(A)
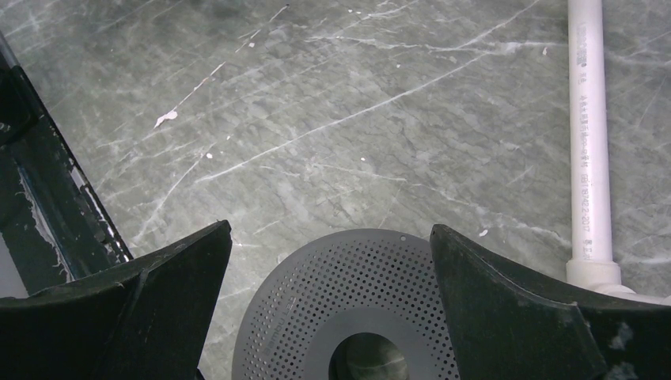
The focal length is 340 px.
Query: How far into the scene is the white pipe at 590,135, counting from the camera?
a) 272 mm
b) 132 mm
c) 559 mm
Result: a) 272 mm
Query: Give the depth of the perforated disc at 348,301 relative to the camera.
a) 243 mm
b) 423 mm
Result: a) 243 mm
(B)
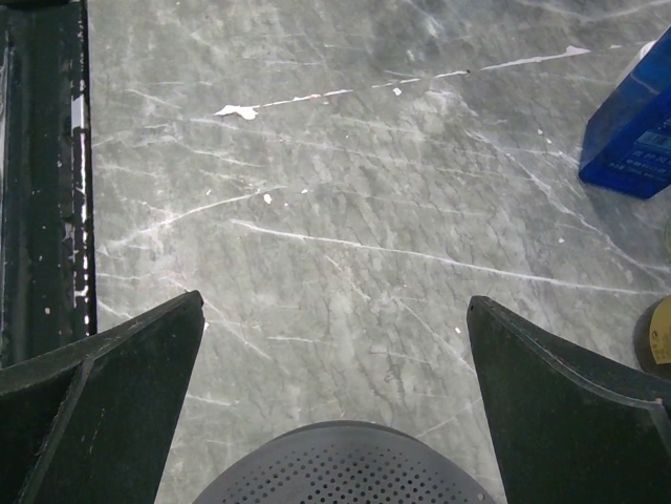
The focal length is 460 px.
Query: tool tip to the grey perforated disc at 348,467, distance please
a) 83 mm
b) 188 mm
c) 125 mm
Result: c) 125 mm
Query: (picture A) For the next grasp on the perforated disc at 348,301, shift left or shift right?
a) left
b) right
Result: b) right
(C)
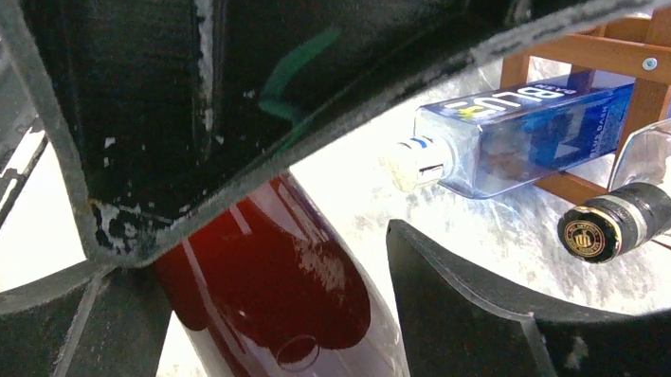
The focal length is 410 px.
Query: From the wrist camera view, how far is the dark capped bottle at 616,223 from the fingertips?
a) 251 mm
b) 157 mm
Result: b) 157 mm
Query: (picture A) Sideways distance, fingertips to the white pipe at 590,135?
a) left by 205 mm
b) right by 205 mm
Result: b) right by 205 mm
